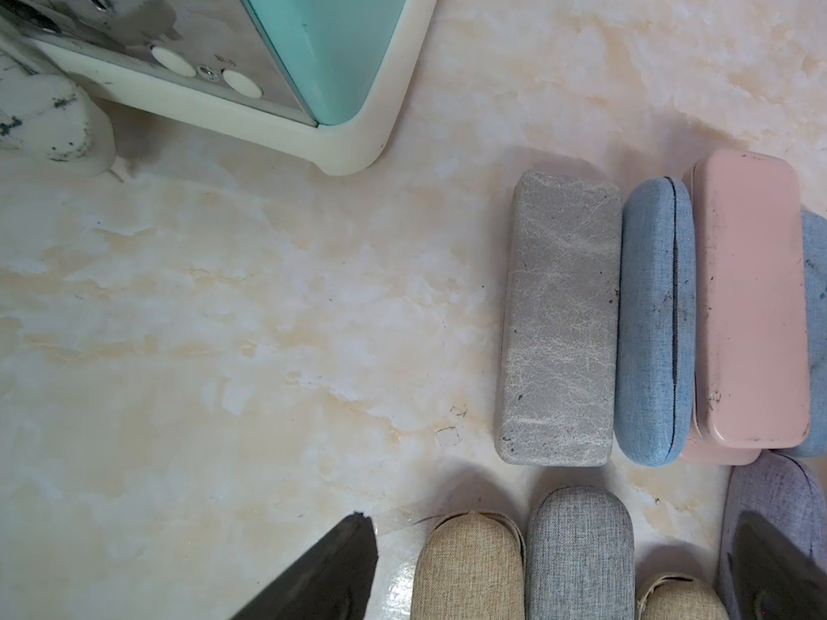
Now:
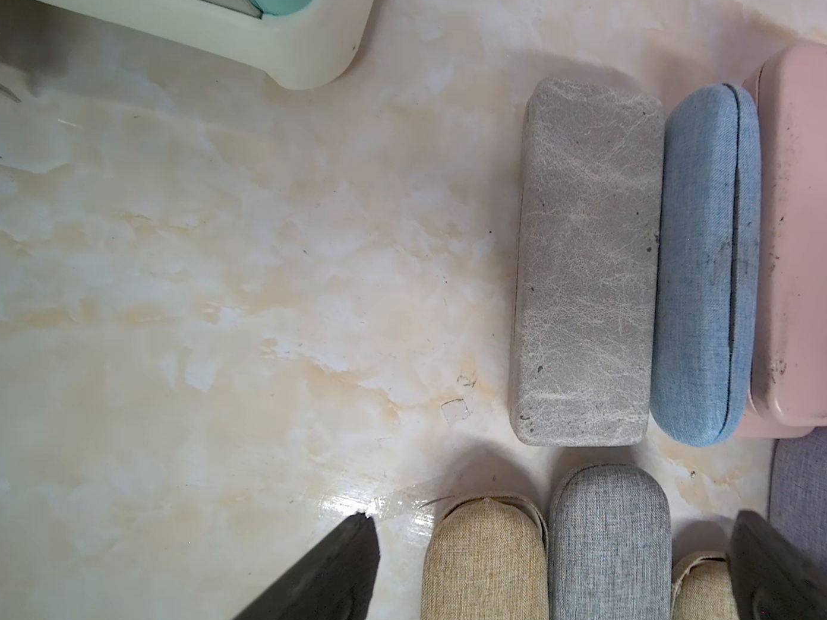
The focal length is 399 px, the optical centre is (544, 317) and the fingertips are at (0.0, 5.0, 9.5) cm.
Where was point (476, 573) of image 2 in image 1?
[460, 577]
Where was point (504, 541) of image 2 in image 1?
[486, 548]
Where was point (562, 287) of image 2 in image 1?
[539, 330]
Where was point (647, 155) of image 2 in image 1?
[608, 228]
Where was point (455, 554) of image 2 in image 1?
[444, 559]
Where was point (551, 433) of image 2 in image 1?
[528, 453]
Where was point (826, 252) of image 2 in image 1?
[749, 304]
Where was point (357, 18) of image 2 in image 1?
[386, 125]
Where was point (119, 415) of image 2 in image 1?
[162, 434]
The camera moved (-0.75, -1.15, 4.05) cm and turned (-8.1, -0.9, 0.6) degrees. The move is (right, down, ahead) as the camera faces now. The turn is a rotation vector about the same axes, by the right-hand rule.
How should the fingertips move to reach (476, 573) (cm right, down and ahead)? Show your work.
Same point in image 1: (460, 577)
Lens distortion: small
With the camera's turn undone = (460, 577) rotated by (8.1, 0.9, -0.6) degrees = (475, 503)
Parallax in y = 503 − 573 = -70 px
Pixels from centre = 503 − 317 = 186 px
Depth = (focal length × move down − pixels from centre × move ahead) ÷ parallax = (399 × (-1.15) − 186 × 4.05) ÷ (-70) = (-458.85 − 753.3) ÷ (-70) = -1212.15 ÷ (-70) = 17.3 cm
Right of the camera ≈ -3.0 cm
Down from the camera ≈ 10.4 cm
From the fingertips = (right, down, depth) − fingertips = (-3.0, 10.4, 17.3) − (0.0, 5.0, 9.5) = (-3.0, 5.4, 7.8) cm
Between the fingers? no
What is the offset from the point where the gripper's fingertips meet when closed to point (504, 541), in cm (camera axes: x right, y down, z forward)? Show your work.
Same point in image 1: (486, 548)
Lens distortion: small
With the camera's turn undone = (486, 548) rotated by (8.1, 0.9, -0.6) degrees = (498, 478)
Parallax in y = 478 − 541 = -63 px
Pixels from centre = 478 − 317 = 161 px
Depth = (focal length × move down − pixels from centre × move ahead) ÷ parallax = (399 × (-1.15) − 161 × 4.05) ÷ (-63) = (-458.85 − 652.05) ÷ (-63) = -1110.9 ÷ (-63) = 17.6 cm
Right of the camera ≈ -1.8 cm
Down from the camera ≈ 9.3 cm
From the fingertips = (right, down, depth) − fingertips = (-1.8, 9.3, 17.6) − (0.0, 5.0, 9.5) = (-1.8, 4.3, 8.1) cm
Between the fingers? no
